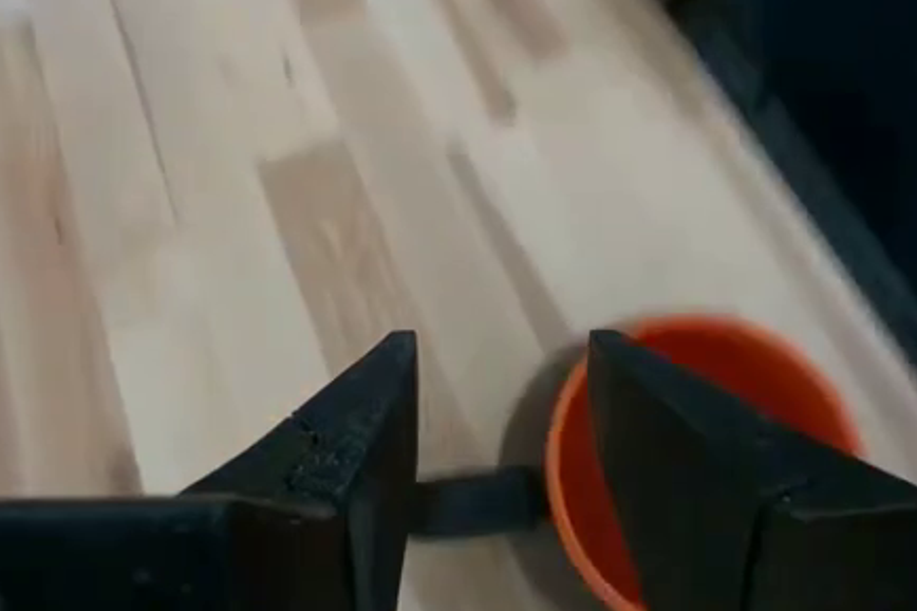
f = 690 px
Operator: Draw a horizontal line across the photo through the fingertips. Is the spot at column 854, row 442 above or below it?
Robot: Below
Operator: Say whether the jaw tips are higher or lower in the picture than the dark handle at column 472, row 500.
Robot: Higher
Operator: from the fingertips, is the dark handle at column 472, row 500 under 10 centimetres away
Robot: No
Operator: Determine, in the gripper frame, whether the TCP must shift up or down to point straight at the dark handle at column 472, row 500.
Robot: Down
